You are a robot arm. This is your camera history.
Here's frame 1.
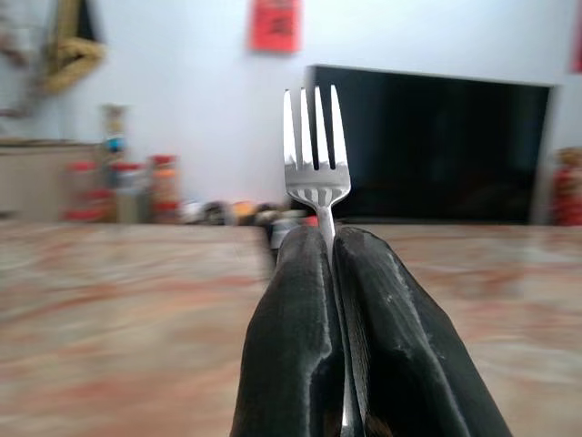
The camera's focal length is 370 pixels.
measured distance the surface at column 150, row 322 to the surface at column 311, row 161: 36.2 cm
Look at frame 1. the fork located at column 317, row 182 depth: 12.4 cm
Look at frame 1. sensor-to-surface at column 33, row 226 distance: 86.3 cm
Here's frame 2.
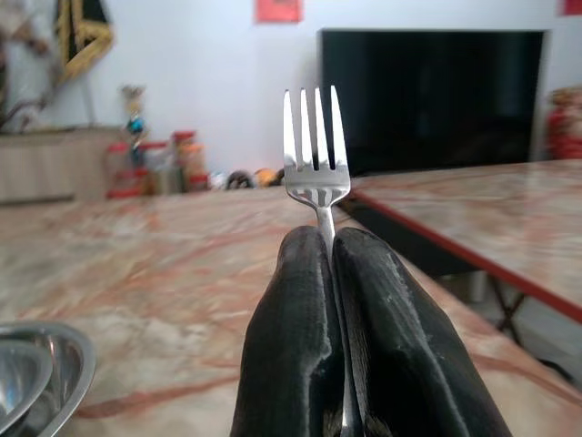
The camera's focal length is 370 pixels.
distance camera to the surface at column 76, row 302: 40.4 cm
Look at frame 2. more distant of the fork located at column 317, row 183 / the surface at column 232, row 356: the surface at column 232, row 356
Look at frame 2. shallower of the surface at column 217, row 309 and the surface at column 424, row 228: the surface at column 217, row 309
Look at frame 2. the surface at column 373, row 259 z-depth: 7.5 cm
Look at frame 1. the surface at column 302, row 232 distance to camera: 9.3 cm
